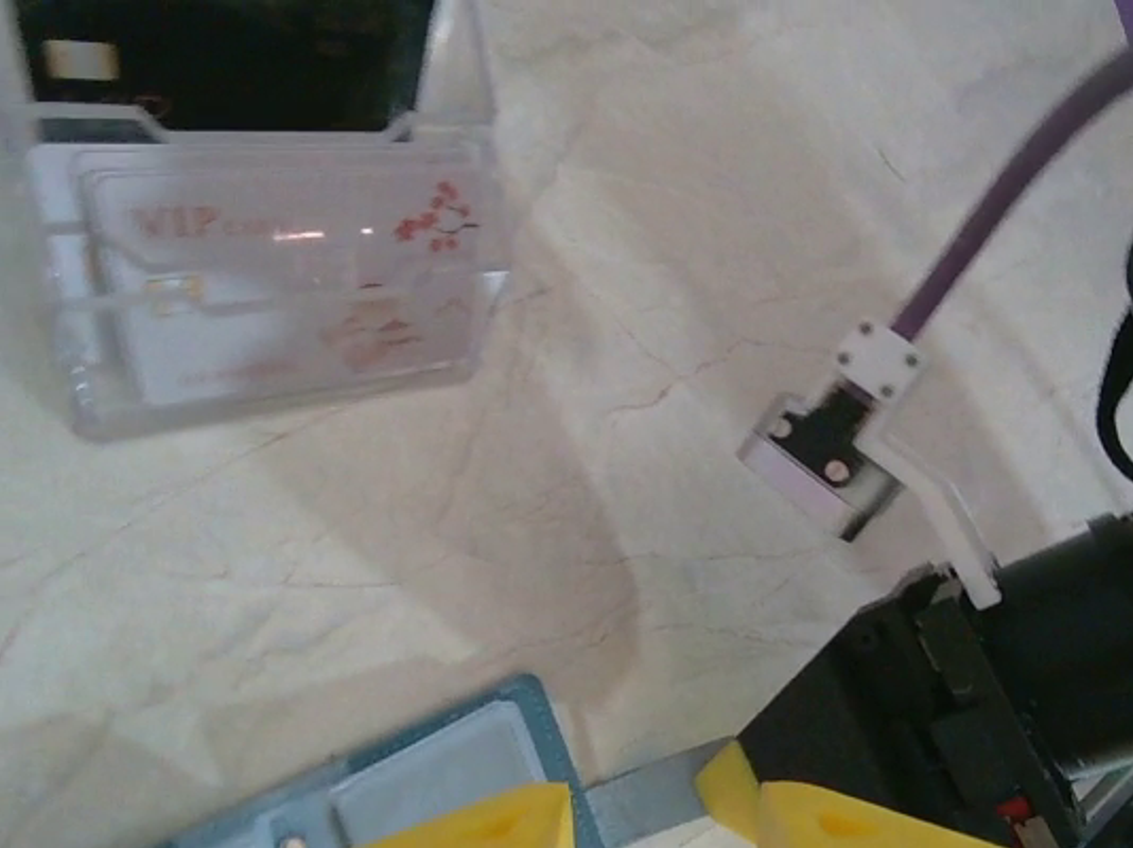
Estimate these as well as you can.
How big is the thin whitish credit card near (285, 270) along its longest side? In cm, please.
Approx. 8.7 cm
Tell me how far into the scene the thin whitish credit card near (285, 270) sits, measured from the camera. In cm, please.
Approx. 19.8 cm
